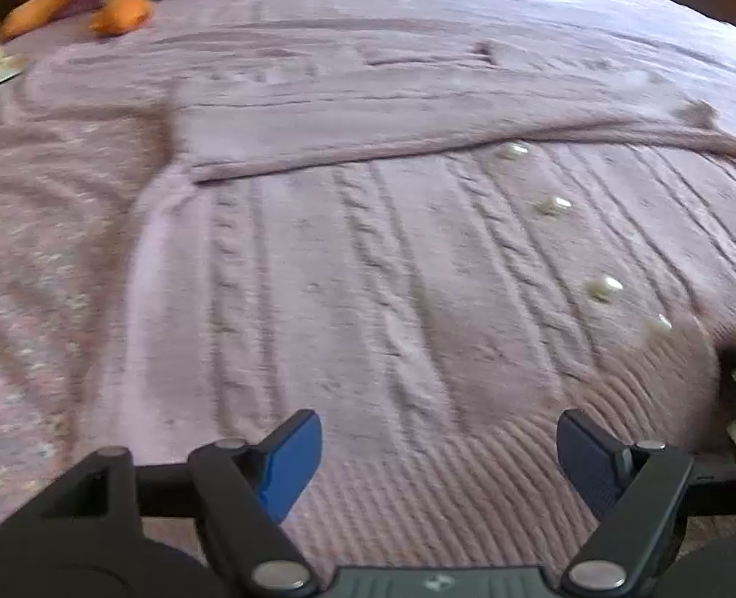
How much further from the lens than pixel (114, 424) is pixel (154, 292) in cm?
4.4 centimetres.
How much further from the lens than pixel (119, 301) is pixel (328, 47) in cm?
30.8 centimetres.
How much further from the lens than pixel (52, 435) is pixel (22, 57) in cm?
50.9 centimetres.
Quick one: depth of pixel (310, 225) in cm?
27.6 centimetres.
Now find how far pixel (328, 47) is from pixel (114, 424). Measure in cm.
46.9 centimetres.
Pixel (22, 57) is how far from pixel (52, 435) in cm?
81.2 centimetres.
